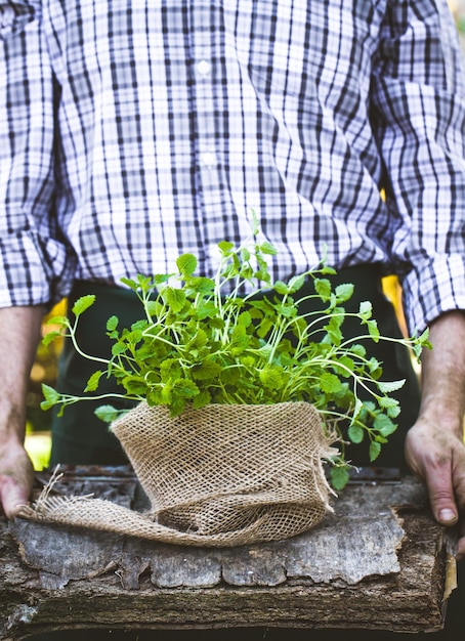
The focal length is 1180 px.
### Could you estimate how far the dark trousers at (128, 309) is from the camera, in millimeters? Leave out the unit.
1368

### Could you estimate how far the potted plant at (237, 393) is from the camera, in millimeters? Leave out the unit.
1118

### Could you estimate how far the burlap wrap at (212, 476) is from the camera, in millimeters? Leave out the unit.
1106

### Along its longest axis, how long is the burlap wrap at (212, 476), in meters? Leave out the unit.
0.297

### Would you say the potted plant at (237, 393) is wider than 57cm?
no

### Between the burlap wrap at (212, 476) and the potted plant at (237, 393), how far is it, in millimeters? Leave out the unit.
81

